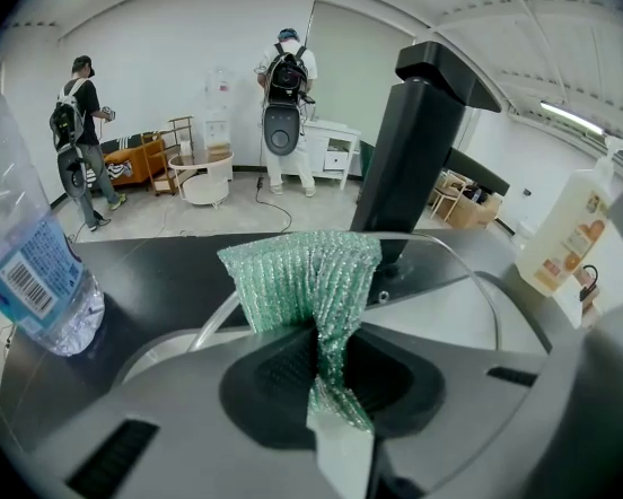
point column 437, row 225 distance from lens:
185 centimeters
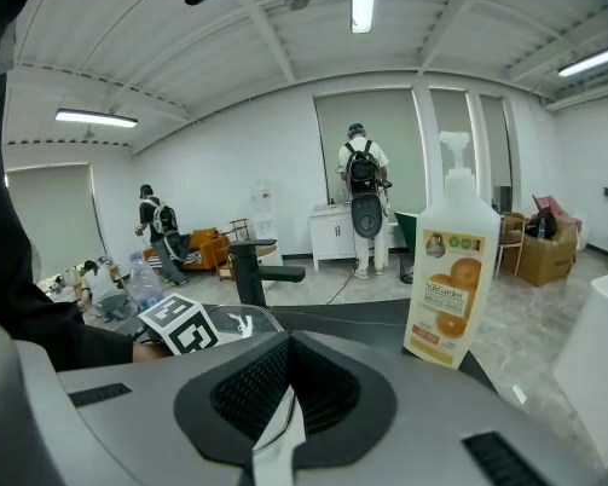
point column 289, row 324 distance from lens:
37 centimeters
